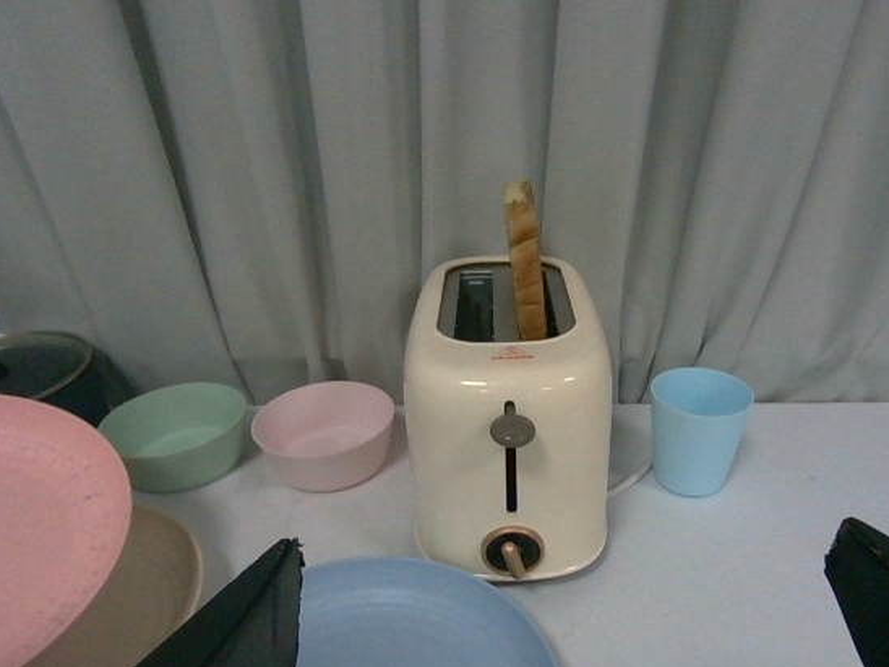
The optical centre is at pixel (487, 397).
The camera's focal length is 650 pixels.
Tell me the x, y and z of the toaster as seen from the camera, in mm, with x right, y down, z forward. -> (12, 9, 345)
